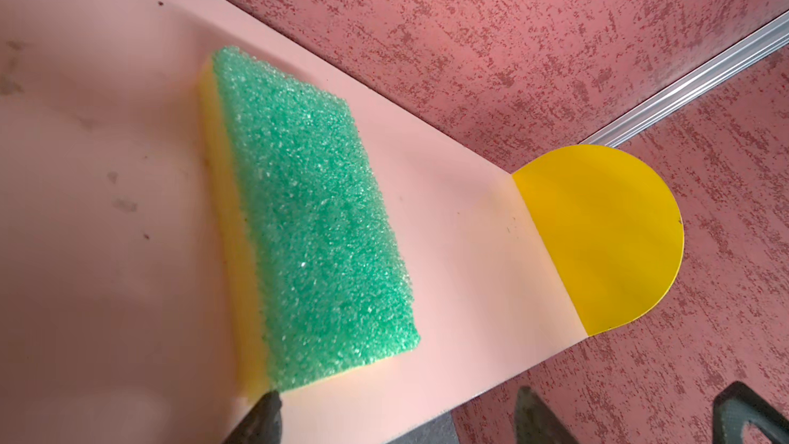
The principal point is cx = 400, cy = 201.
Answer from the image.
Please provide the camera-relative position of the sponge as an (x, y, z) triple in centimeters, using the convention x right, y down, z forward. (-2.6, 2.3, 11.9)
